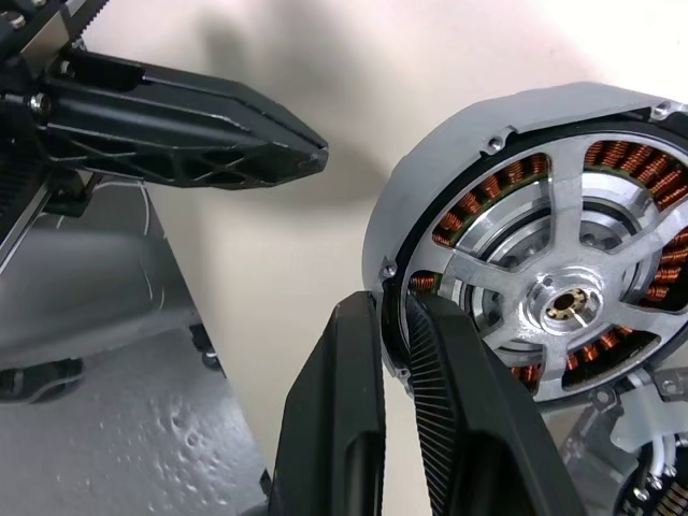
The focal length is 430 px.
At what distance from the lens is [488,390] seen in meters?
0.063

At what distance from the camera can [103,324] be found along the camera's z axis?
30.5 centimetres

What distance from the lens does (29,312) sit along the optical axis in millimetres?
261

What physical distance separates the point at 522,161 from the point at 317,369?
0.183 feet

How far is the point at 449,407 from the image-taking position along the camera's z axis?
62 millimetres

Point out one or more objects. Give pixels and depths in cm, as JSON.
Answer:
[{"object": "motor housing", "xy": [506, 172], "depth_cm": 8.3}, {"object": "spoked rotor", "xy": [564, 305], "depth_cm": 9.5}]

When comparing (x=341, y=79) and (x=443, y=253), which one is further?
(x=341, y=79)

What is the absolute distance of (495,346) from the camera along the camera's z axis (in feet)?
0.319

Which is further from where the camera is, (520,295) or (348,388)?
(520,295)

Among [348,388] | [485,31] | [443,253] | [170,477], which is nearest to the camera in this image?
[348,388]

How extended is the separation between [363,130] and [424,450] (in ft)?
0.381

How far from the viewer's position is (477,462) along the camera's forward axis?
0.059 metres

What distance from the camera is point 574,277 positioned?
89 millimetres

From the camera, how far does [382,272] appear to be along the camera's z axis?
3.52 inches

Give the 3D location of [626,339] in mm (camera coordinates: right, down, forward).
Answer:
(71, 20, 103)

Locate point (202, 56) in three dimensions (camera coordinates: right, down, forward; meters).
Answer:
(-0.054, -0.080, 0.167)

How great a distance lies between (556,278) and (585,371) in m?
0.032

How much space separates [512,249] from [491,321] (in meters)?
0.018
